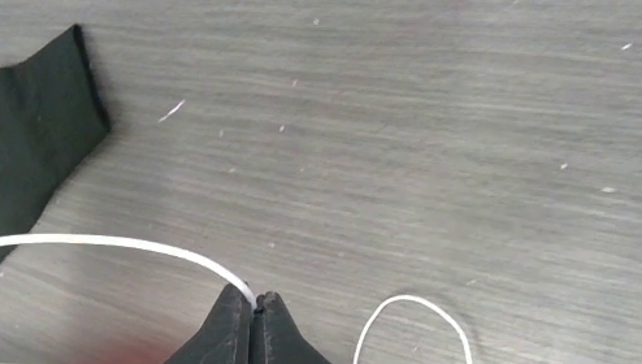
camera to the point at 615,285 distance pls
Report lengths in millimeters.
Maybe 273 mm.
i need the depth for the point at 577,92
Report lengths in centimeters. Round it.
The depth is 28 cm.
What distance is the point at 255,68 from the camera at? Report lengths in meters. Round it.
About 0.35 m.
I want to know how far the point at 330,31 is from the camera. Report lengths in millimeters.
I'd estimate 329 mm.
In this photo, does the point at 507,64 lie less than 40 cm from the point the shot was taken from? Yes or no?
Yes.
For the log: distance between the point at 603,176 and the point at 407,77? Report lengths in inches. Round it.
4 in
